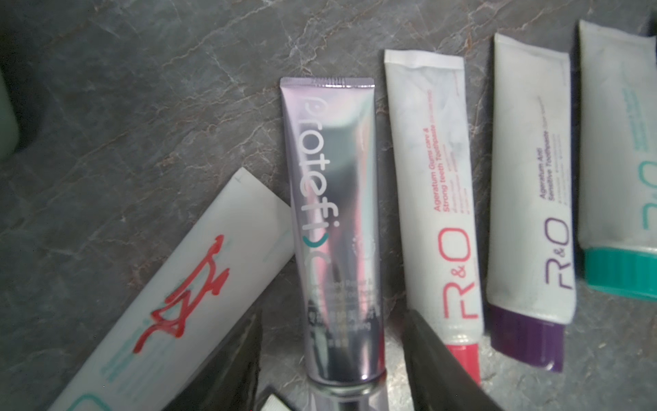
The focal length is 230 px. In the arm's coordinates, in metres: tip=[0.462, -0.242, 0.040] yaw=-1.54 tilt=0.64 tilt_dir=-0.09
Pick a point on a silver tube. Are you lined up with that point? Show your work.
Silver tube: pixel (334, 213)
Where the gripper would land, going straight down: (330, 330)
Offset right in the image ≈ 0.002 m
Offset up in the image ≈ 0.046 m
Image right, in the arm's axes = (cos(yaw), sin(yaw)) = (cos(-1.54), sin(-1.54)) = (0.031, -1.000)
Image up, in the arm's axes = (-sin(yaw), cos(yaw)) = (1.000, 0.031)
Move = offset right · image right + offset up · image up = 0.002 · (0.031, -1.000) + 0.046 · (1.000, 0.031) = (0.046, -0.001) m
New position = tip + move = (0.462, -0.242) + (0.046, -0.001) = (0.508, -0.243) m
Distance to move = √(0.046² + (-0.001)²) = 0.046 m
Lined up (within 0.02 m)? 0.046 ≥ 0.02, so no
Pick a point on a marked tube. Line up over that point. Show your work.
Marked tube: pixel (199, 270)
Where the gripper would land, going straight down: (330, 330)
Offset right in the image ≈ -0.058 m
Offset up in the image ≈ 0.023 m
Image right, in the arm's axes = (cos(yaw), sin(yaw)) = (cos(-1.54), sin(-1.54)) = (0.031, -1.000)
Image up, in the arm's axes = (-sin(yaw), cos(yaw)) = (1.000, 0.031)
Move = offset right · image right + offset up · image up = -0.058 · (0.031, -1.000) + 0.023 · (1.000, 0.031) = (0.021, 0.059) m
New position = tip + move = (0.462, -0.242) + (0.021, 0.059) = (0.483, -0.183) m
Distance to move = √(0.021² + 0.059²) = 0.063 m
Lined up before the move (within 0.02 m)? 0.063 ≥ 0.02, so no
